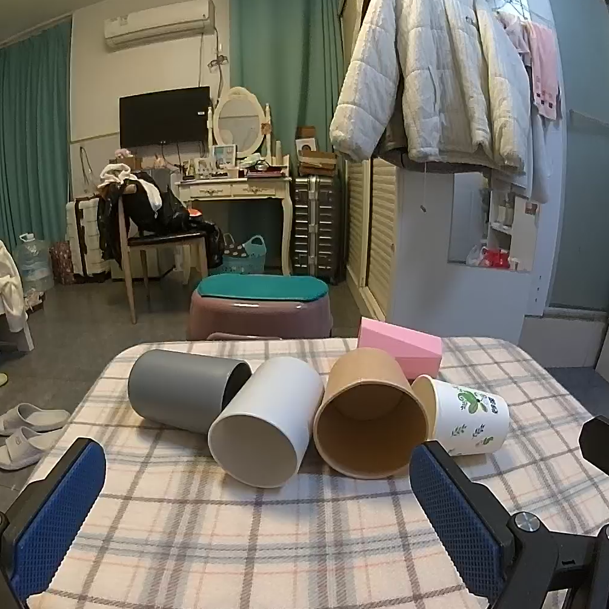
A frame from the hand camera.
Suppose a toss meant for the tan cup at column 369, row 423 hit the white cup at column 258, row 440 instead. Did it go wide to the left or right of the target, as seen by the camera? left
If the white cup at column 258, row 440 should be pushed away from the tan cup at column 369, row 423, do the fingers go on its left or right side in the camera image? right
